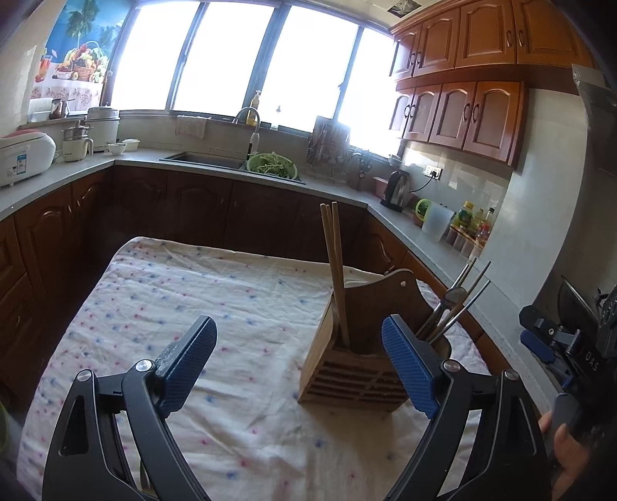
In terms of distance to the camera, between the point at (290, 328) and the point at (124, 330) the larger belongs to the point at (290, 328).
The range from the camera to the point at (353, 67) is 146 cm.
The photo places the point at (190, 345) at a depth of 8 cm.
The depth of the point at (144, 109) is 135 cm.
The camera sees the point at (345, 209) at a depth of 123 cm.
